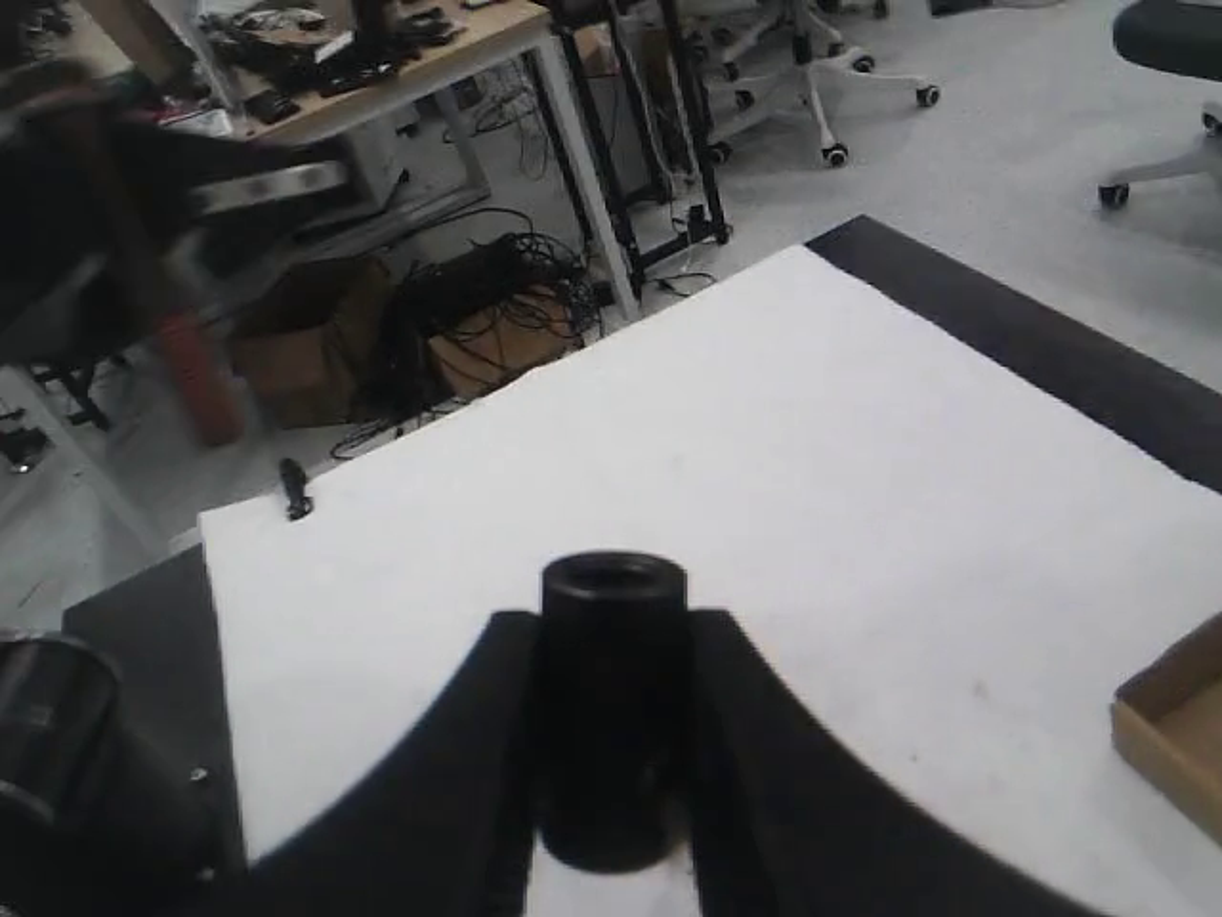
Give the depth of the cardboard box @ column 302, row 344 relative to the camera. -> The z-distance from the camera to the cardboard box @ column 302, row 344 is 2.04 m.
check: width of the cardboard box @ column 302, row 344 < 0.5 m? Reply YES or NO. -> YES
